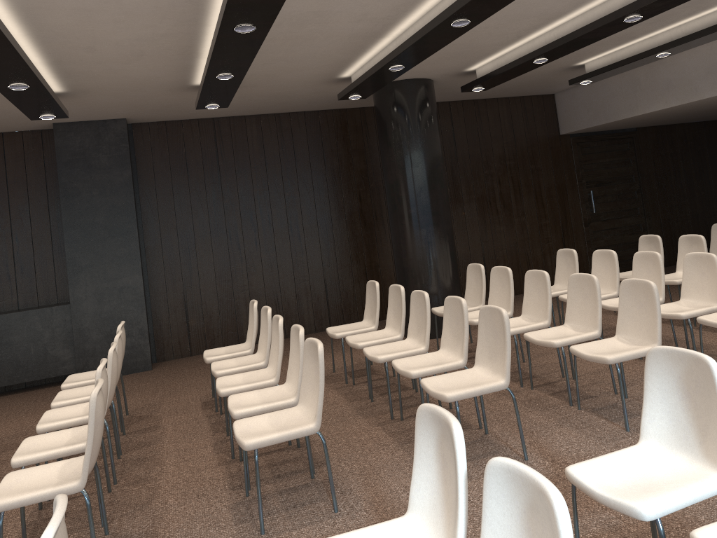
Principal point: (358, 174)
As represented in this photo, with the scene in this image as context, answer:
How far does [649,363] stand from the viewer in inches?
106

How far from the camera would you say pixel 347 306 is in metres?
8.82

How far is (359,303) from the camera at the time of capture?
8.87 m

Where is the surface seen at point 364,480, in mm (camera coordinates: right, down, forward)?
(36, 1870, 3743)

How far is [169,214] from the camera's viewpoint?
818cm

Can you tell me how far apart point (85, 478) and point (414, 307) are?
2935 millimetres

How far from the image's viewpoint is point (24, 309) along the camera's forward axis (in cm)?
738

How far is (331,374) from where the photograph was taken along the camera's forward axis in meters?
6.31

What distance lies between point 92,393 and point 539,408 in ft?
10.3

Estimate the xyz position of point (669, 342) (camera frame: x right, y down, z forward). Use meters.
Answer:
(3.00, 1.62, 5.91)

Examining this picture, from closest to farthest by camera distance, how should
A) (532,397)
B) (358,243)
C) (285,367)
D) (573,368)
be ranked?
(532,397), (573,368), (285,367), (358,243)

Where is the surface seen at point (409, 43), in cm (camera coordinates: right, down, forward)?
(42, -108, 505)

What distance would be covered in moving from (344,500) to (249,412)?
2.61 ft

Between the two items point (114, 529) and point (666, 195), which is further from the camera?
point (666, 195)

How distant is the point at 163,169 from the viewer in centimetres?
821

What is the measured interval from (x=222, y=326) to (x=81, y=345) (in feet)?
5.70

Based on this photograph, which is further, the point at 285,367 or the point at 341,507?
the point at 285,367

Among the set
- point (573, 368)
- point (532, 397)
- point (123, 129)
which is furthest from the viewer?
point (123, 129)

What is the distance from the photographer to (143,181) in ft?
26.7

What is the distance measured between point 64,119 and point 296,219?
10.6ft

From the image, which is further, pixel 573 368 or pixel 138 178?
pixel 138 178

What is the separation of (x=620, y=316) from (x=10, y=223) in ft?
22.9

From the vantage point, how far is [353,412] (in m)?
5.04
